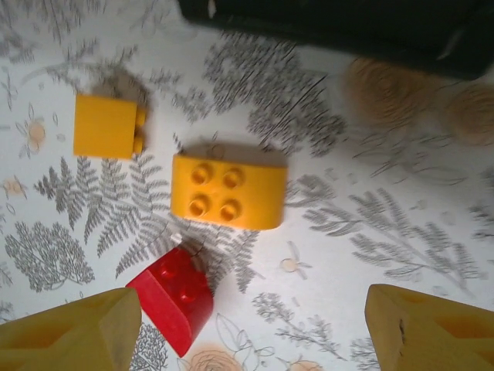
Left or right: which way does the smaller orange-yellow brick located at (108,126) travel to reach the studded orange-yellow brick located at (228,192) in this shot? right
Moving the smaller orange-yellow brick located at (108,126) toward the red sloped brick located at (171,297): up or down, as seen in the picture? down
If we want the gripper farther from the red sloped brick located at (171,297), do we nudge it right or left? right
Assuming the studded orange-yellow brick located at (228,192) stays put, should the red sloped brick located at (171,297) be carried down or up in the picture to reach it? up
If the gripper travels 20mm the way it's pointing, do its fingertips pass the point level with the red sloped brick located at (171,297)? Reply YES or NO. NO.
